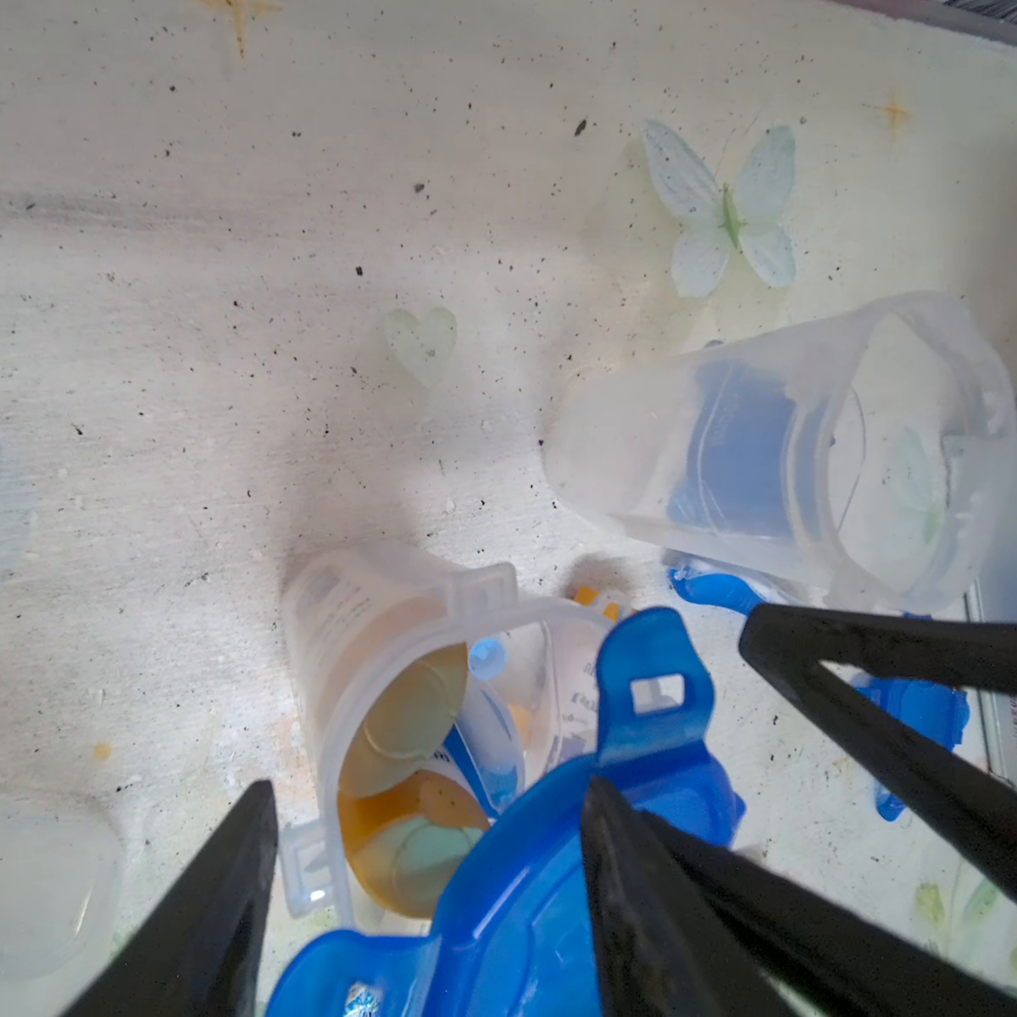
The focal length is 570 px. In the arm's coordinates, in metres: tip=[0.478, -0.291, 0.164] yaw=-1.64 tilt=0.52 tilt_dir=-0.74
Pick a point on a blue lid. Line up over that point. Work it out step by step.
Blue lid: pixel (507, 951)
Going straight down, the gripper lands at: (314, 599)
Error right in the image ≈ 0.012 m
Error up in the image ≈ -0.023 m
Image right, in the arm's axes = (cos(yaw), sin(yaw)) = (cos(-1.64), sin(-1.64)) = (-0.069, -0.998)
Image up, in the arm's axes = (-sin(yaw), cos(yaw)) = (0.998, -0.069)
Move = error right · image right + error up · image up = 0.012 · (-0.069, -0.998) + (-0.023) · (0.998, -0.069) = (-0.024, -0.010) m
Target = tip + move = (0.478, -0.291) + (-0.024, -0.010) = (0.454, -0.301) m
Distance to move = √((-0.024)² + (-0.010)²) = 0.026 m
Already lined up (within 0.02 m)? 0.026 ≥ 0.02, so no
